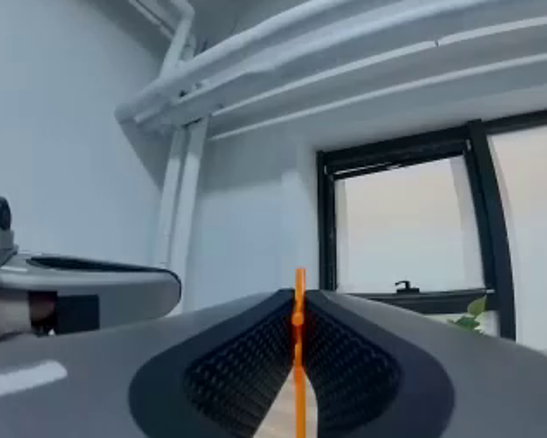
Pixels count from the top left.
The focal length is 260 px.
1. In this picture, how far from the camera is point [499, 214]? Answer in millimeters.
921 mm.
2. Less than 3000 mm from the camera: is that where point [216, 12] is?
Yes.
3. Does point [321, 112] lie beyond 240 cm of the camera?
No.
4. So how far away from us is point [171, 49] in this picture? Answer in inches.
52 in.
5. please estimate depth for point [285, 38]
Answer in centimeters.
87 cm.
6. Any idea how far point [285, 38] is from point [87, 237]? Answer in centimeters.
150 cm.
